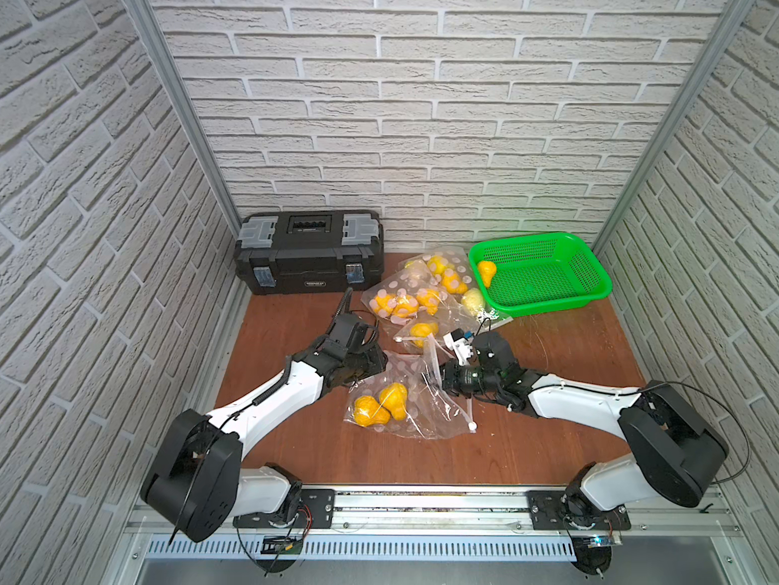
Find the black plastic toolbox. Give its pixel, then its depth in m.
(310, 251), 0.984 m
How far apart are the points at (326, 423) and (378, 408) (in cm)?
14.5
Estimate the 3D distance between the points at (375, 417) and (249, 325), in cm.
47.3
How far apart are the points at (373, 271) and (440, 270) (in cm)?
21.3
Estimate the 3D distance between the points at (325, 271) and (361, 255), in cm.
11.9
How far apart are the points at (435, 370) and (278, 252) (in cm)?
52.8
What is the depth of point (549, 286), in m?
1.132
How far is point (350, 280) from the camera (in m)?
1.046
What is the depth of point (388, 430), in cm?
84.3
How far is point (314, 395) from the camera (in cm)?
59.0
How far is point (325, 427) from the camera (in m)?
0.863
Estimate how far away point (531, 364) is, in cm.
97.1
